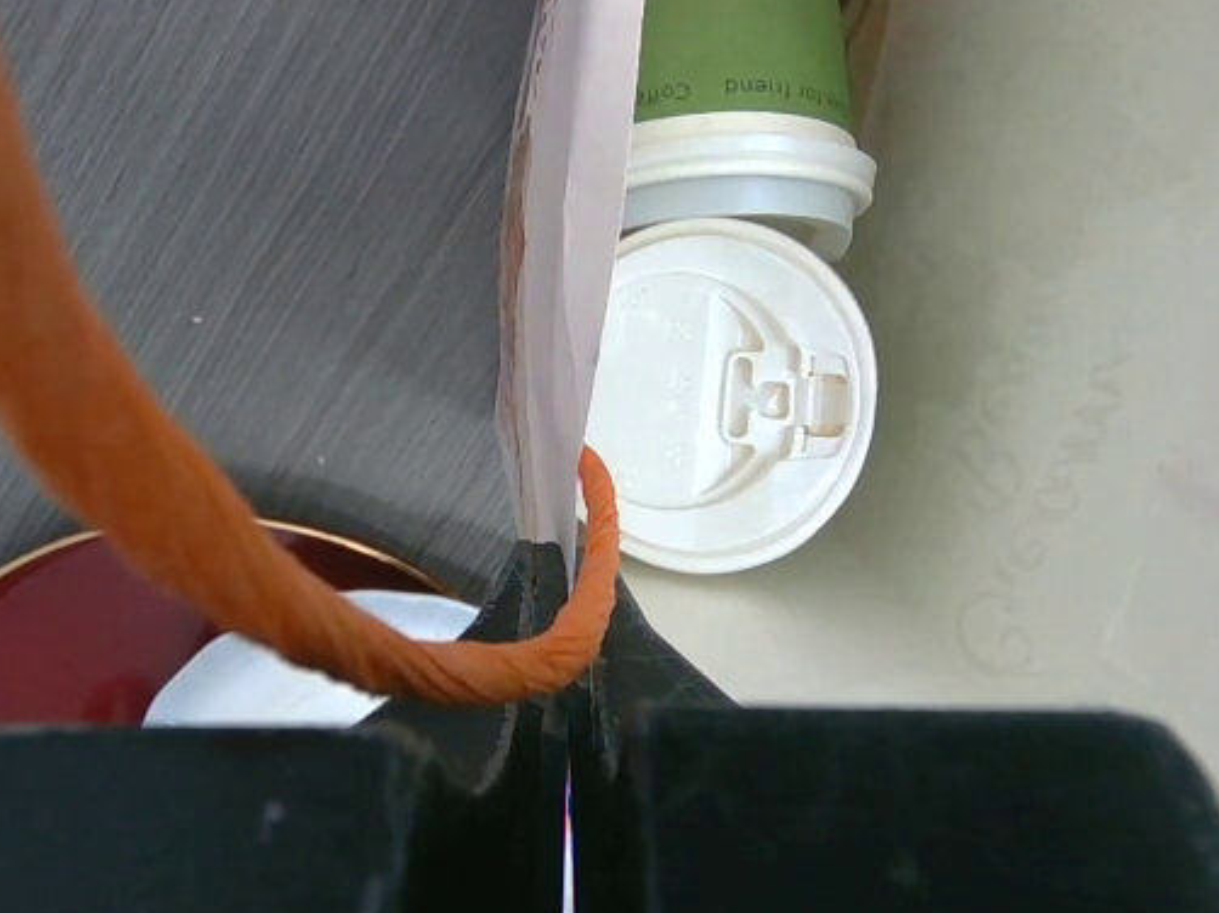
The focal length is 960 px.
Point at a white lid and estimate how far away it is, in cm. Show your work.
Location: (732, 426)
Edge pixels: (706, 572), (763, 227)
Size in the image = √((763 - 706)² + (572 - 227)²) = 350 px
True size ≈ 8.6 cm
Depth = focal length × true size / size in the image = 960 × 8.6 / 350 = 23.6 cm
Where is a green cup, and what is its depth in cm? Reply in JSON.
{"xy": [741, 25], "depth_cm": 24.5}
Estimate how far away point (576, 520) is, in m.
0.150
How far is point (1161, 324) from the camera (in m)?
0.181
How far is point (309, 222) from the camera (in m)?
0.363
